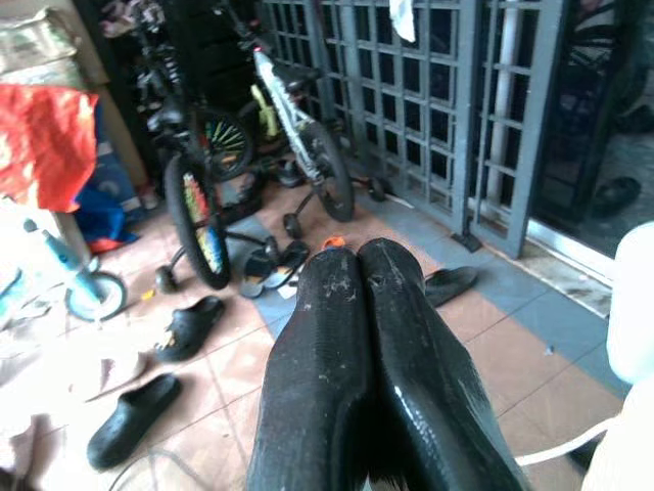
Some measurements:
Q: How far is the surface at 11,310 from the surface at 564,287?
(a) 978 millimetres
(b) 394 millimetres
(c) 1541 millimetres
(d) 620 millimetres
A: c
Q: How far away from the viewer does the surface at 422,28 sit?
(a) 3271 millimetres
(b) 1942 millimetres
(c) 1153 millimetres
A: c
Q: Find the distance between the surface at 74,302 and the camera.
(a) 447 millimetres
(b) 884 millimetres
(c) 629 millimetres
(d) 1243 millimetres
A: d
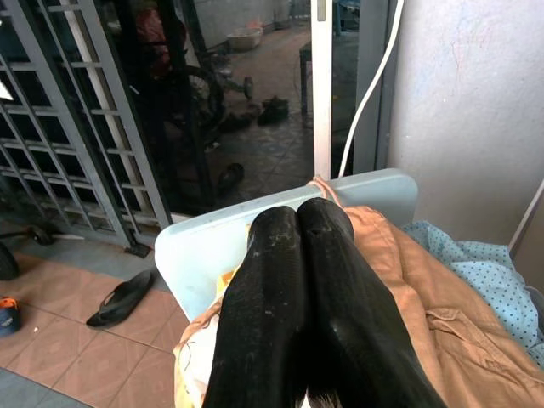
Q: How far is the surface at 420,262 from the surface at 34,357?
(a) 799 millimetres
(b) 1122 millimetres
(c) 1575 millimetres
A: b
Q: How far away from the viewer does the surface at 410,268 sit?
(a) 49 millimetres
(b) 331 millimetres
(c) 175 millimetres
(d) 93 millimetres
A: b
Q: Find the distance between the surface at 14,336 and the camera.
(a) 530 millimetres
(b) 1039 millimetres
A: b
